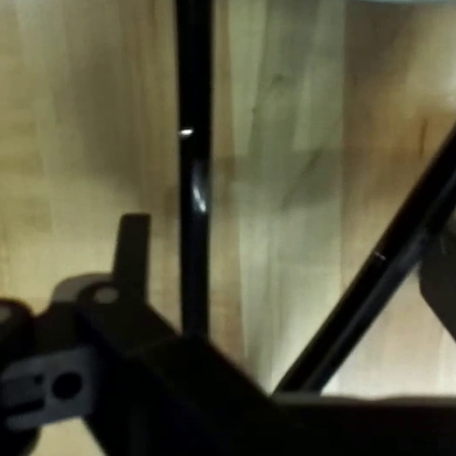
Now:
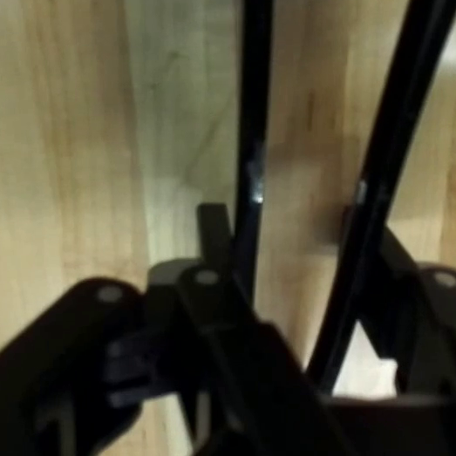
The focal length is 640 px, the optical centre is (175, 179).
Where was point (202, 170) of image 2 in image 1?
[301, 199]
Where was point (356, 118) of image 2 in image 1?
out of view
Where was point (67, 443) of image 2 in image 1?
on the gripper
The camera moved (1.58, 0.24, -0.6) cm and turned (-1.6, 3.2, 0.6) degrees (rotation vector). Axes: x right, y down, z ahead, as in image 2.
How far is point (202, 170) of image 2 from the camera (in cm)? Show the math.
Same point in image 1: (301, 199)
Lens distortion: small
Without the rotation = (301, 199) rotated by (1.6, -3.2, -0.6) degrees = (264, 180)
Disparity in x = 264 - 202 = 62 px
Pixels from centre = 264 - 175 = 89 px
Depth = (focal length * move right - pixels from centre * move ahead) / disparity = (640 * 1.58 - 89 * (-0.6)) / 62 = (1011.2 - (-53.4)) / 62 = 1064.6 / 62 = 17.2 cm
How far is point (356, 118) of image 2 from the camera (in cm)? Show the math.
Same point in image 1: out of view, so can't triangulate
Estimated depth ≈ 15.8 cm
